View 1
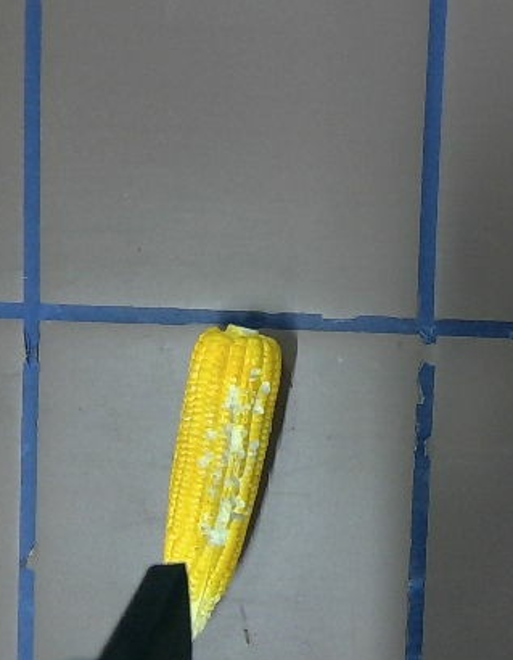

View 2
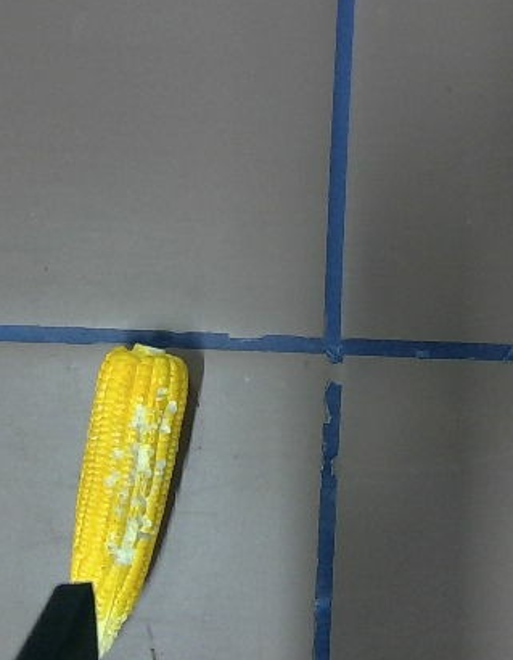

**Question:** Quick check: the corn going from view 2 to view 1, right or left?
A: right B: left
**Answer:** A

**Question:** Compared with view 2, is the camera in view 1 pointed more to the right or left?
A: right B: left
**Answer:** B

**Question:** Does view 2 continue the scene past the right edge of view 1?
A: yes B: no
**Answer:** A

